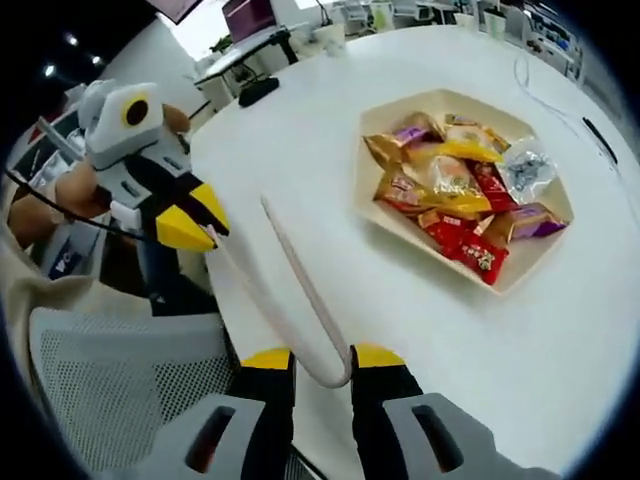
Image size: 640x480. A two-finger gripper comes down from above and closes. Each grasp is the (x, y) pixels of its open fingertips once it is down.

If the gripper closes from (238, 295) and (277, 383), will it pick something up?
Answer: No

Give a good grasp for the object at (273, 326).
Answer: [[256, 281], [300, 372]]

